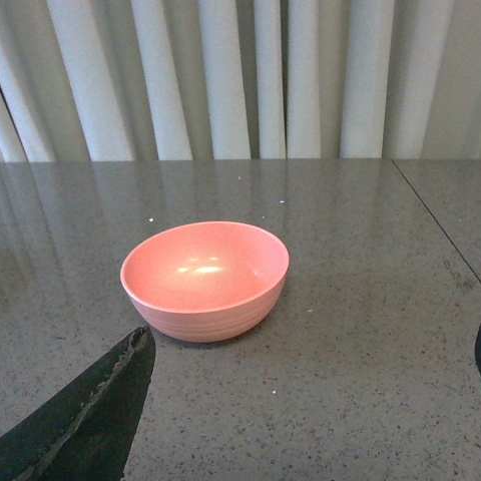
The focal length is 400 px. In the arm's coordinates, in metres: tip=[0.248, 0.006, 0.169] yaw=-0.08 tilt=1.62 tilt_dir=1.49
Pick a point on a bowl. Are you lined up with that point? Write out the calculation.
Bowl: at (202, 281)
Spot straight below the gripper: below the picture
Gap right in the picture ≈ -0.080 m
Gap up in the picture ≈ 0.247 m
Picture right, in the arm's axes = (cos(yaw), sin(yaw)) = (cos(-0.08), sin(-0.08)) = (0.997, -0.080)
Picture up, in the arm's axes = (-sin(yaw), cos(yaw)) = (0.080, 0.997)
Move = gap right × picture right + gap up × picture up = -0.080 × (0.997, -0.080) + 0.247 × (0.080, 0.997) = (-0.060, 0.253) m
Target = tip + move = (0.248, 0.006) + (-0.060, 0.253) = (0.188, 0.259) m
Length of the move = √((-0.060)² + 0.253²) = 0.260 m
Lined up (within 0.02 m)? 0.260 ≥ 0.02, so no
